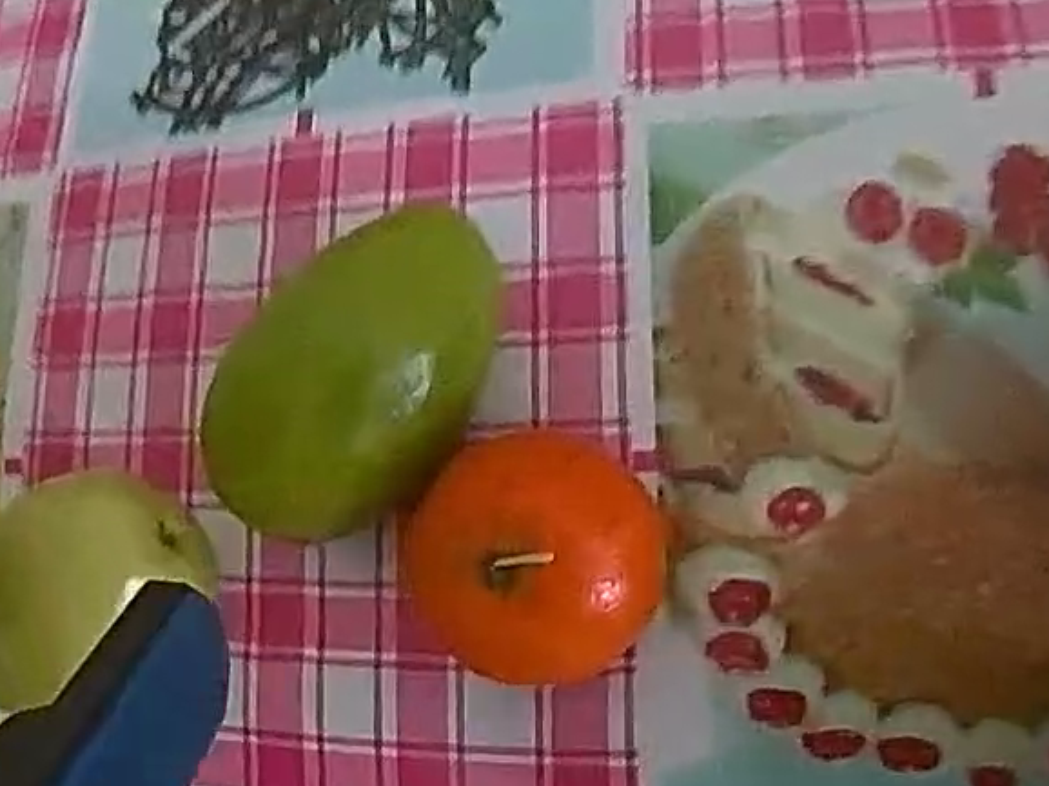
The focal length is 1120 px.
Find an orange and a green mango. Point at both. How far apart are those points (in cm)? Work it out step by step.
Orange: pixel (536, 547), depth ~ 14.4 cm
Green mango: pixel (334, 409), depth ~ 15.2 cm
Difference in the image plane ~ 3.4 cm
Depth difference = 15.2 - 14.4 = 0.8 cm
Distance = sqrt(difference in the image plane**2 + depth difference**2) = sqrt(3.4**2 + 0.8**2) = 3.5 cm
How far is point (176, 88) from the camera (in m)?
0.209
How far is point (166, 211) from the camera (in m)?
0.201
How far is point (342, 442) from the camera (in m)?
0.151
